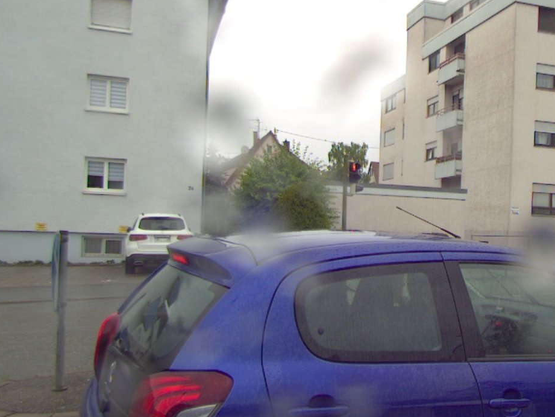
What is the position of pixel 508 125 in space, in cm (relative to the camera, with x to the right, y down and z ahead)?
(1136, -396, 2810)

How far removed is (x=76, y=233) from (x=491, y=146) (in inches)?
787

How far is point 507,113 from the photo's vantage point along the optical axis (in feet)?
92.3

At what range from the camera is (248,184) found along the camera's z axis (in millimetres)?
18711

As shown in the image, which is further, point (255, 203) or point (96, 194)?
point (96, 194)

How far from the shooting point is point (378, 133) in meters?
51.5

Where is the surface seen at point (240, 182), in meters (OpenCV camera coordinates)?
(-1.09, -0.78, 18.92)

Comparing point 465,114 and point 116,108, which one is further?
point 465,114

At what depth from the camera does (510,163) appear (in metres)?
28.0

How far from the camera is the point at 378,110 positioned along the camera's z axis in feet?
169

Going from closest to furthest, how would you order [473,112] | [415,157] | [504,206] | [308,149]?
[308,149]
[504,206]
[473,112]
[415,157]

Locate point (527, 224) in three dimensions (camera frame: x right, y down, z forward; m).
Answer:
(12.47, 0.75, 28.16)

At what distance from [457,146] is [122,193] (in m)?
19.8

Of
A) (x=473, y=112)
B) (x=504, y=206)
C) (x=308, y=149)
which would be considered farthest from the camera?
(x=473, y=112)

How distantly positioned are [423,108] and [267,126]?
29.1 meters

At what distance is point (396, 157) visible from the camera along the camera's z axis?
47241mm

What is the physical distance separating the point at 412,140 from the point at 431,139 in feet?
9.03

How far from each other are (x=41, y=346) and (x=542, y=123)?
23899 mm

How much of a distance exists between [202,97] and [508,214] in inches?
621

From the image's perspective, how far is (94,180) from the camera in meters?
23.8

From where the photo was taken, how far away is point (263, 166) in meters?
18.7

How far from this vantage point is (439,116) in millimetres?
34585
